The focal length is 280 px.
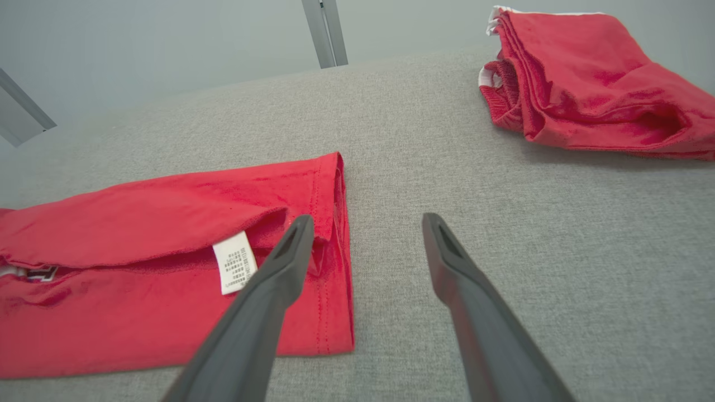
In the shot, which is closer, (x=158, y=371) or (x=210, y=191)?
(x=158, y=371)

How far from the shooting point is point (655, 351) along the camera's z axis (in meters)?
0.12

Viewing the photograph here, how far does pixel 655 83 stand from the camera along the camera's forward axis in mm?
181

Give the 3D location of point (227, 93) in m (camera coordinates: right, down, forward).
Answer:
(-0.179, -0.147, 0.380)

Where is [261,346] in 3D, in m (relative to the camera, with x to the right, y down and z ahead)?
(-0.023, 0.036, 0.066)

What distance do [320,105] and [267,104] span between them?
71 mm

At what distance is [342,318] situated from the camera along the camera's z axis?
0.484 ft

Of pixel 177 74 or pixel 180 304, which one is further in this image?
pixel 177 74

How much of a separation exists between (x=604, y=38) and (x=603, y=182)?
0.15 metres

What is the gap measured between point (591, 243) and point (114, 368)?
28.6cm

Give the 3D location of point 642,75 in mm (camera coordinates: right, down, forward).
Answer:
(224, -97, 202)

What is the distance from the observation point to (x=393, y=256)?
168 mm

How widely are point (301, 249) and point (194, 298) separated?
4.62 inches

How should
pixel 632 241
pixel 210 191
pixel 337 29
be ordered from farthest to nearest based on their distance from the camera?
1. pixel 337 29
2. pixel 210 191
3. pixel 632 241

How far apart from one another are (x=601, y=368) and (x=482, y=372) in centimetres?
10.8

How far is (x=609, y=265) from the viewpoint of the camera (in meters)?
0.14

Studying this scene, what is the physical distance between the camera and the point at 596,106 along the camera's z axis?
0.18 metres

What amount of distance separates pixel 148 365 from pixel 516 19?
35.8 centimetres

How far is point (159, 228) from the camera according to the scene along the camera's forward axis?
0.18m

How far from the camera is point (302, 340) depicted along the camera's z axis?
0.480 ft

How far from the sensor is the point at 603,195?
17.1 cm

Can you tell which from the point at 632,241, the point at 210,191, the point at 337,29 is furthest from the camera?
the point at 337,29

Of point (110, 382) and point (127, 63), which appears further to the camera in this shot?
point (127, 63)
